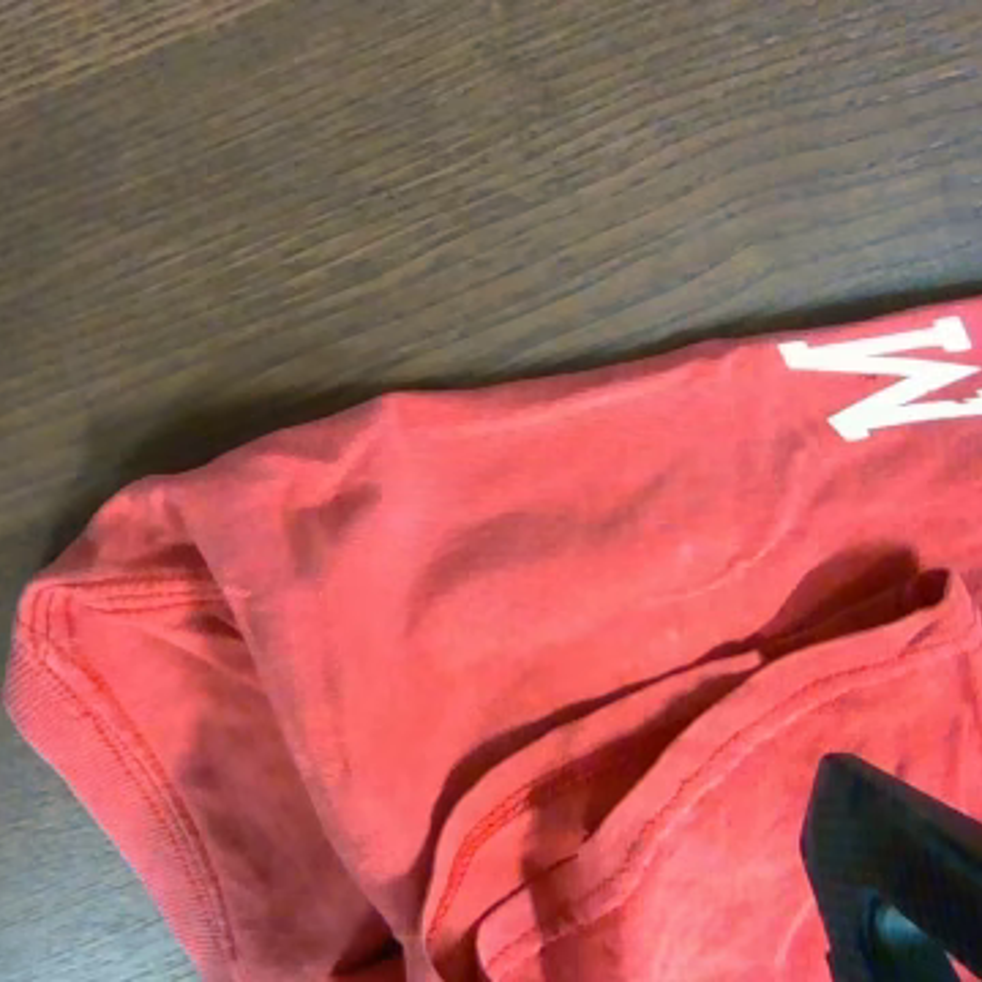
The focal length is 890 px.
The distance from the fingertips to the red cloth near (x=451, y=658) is 4.4 inches.
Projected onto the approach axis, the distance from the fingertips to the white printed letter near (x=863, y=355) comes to 4.8 inches.
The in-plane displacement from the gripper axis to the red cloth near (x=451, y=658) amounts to 0.6 inches right and 2.1 inches down.
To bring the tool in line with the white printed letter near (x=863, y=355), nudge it right.
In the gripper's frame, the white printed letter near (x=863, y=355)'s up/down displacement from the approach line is 0.5 inches up.
